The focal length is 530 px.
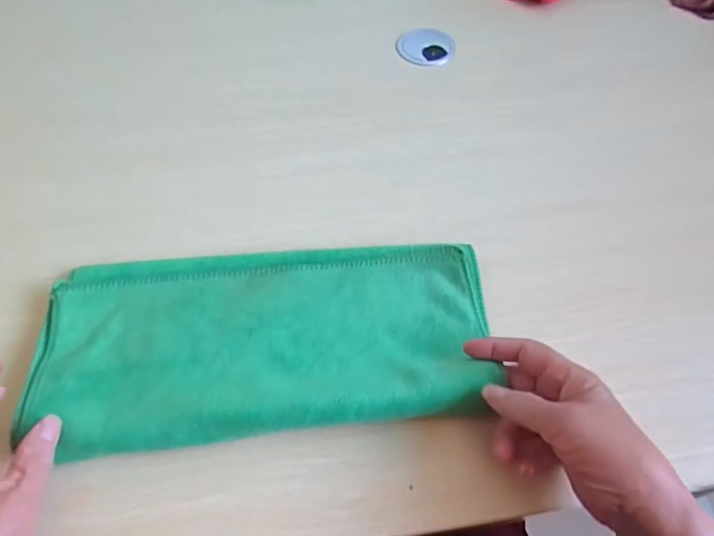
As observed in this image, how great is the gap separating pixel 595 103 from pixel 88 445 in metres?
0.601

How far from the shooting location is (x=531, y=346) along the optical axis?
356 mm

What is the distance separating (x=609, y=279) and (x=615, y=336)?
0.054 metres

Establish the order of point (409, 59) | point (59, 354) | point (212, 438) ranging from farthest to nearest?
point (409, 59), point (59, 354), point (212, 438)

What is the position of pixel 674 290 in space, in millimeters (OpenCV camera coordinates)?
(275, 19, 460)

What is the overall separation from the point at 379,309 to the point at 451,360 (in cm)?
7.1

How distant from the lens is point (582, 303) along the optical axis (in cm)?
46.0

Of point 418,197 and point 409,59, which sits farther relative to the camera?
point 409,59

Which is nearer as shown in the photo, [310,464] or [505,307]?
[310,464]

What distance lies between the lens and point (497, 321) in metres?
0.451

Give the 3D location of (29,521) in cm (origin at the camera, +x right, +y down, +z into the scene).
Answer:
(-18.5, 14.4, 30.1)

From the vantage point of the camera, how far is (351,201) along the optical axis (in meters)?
0.513

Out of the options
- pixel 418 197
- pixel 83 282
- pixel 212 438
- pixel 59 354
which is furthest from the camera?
pixel 418 197

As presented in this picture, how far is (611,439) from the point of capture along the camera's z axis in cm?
29.0

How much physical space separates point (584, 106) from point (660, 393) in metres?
0.338

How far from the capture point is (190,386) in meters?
0.376

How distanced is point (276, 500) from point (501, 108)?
46.7cm

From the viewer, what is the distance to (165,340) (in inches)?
15.82

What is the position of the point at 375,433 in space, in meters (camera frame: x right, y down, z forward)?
(0.013, 0.117, 0.376)

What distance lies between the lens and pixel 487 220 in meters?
0.501

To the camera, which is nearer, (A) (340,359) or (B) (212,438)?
(B) (212,438)

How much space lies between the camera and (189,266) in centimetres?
44.8

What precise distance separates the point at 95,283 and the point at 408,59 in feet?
1.423
